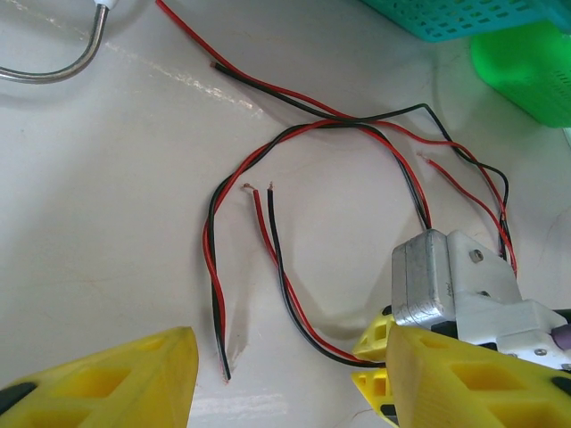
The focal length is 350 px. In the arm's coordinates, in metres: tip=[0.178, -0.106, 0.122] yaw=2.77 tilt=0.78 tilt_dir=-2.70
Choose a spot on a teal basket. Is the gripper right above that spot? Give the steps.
Teal basket: at (433, 20)
Where the gripper would land: (174, 295)
Offset right in the image ≈ 0.185 m
Offset up in the image ≈ 0.199 m
Image right, in the arm's axes = (cos(yaw), sin(yaw)) = (cos(2.77), sin(2.77)) = (-0.932, 0.363)
Image up, in the arm's axes = (-sin(yaw), cos(yaw)) = (-0.363, -0.932)
Move = offset right * image right + offset up * image up = 0.185 * (-0.932, 0.363) + 0.199 * (-0.363, -0.932) = (-0.245, -0.118) m
Goal = tip + move = (0.178, -0.106) + (-0.245, -0.118) = (-0.067, -0.224) m
Length of the move = sqrt((-0.245)^2 + (-0.118)^2) = 0.272 m
Lined up (within 0.02 m)? 0.272 >= 0.02, so no
